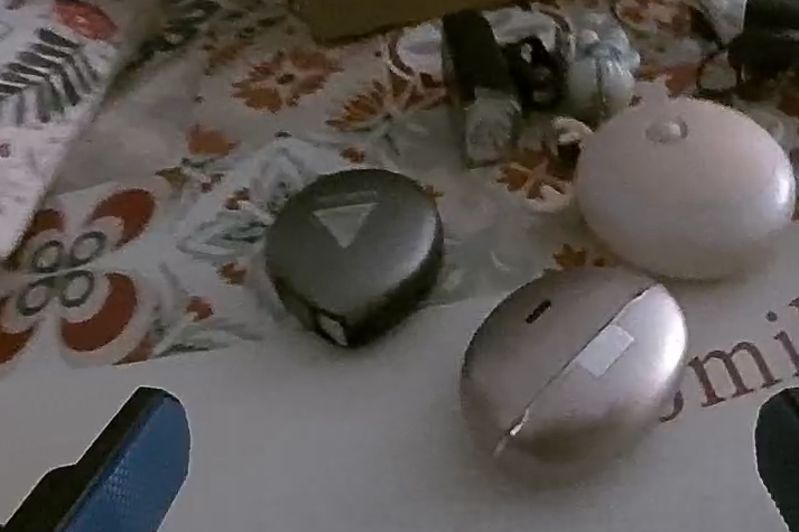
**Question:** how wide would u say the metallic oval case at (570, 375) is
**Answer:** Approximately 5.2 cm.

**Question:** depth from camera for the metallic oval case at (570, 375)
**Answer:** Approximately 15.0 cm.

